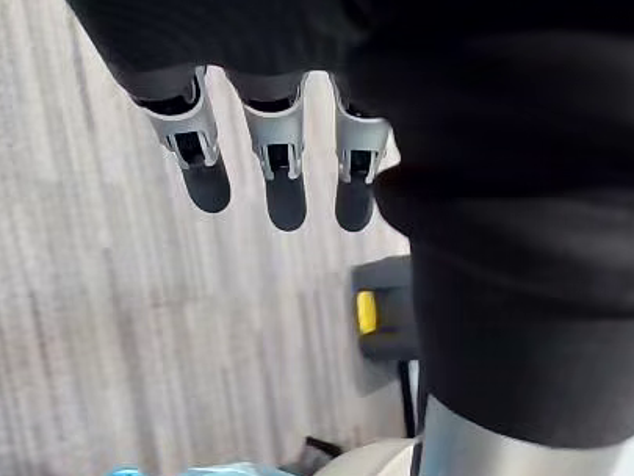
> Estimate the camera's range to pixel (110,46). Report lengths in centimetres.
approximately 8.7 cm
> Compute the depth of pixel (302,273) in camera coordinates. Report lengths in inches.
approximately 40.1 in
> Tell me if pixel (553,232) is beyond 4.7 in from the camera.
nope
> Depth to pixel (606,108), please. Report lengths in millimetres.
approximately 46 mm
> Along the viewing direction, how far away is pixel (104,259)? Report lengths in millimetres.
approximately 667 mm
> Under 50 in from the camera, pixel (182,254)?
yep
